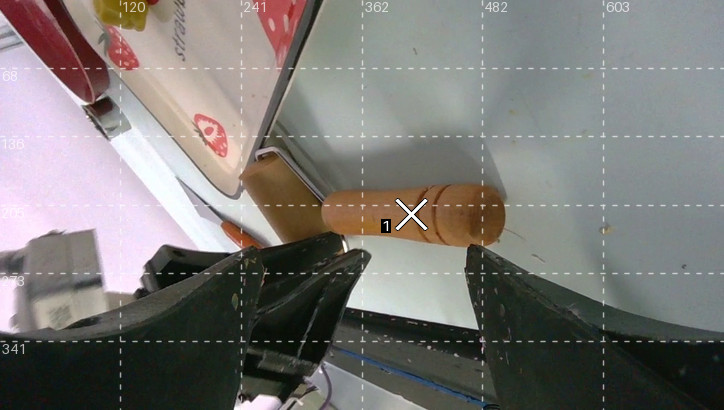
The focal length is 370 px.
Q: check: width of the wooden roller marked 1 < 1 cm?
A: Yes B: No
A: B: No
